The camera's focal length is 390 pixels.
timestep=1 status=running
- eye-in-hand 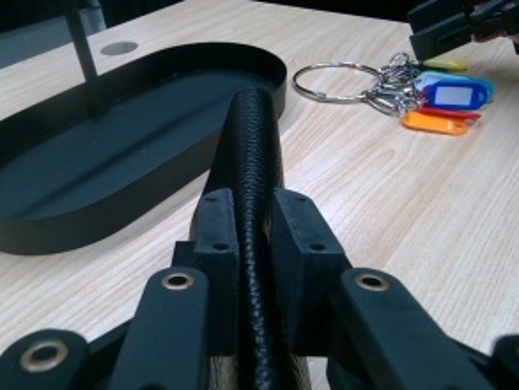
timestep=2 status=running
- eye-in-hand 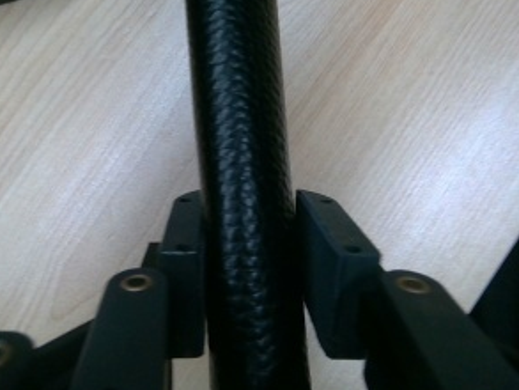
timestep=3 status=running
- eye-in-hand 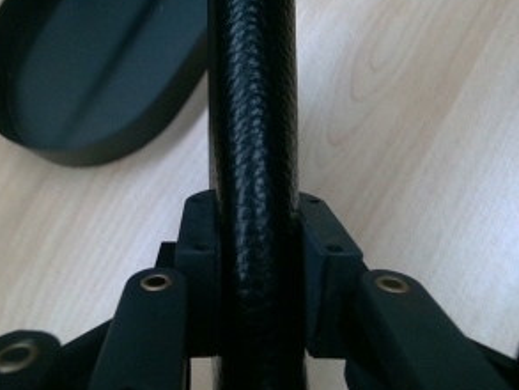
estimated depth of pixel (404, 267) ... 0.20 m
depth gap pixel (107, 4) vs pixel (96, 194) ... 0.04 m
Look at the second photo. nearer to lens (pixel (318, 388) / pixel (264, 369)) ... pixel (264, 369)
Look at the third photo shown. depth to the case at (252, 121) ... 0.09 m
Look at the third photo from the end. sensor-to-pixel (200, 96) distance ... 0.38 m
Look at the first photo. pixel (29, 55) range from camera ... 1.48 m
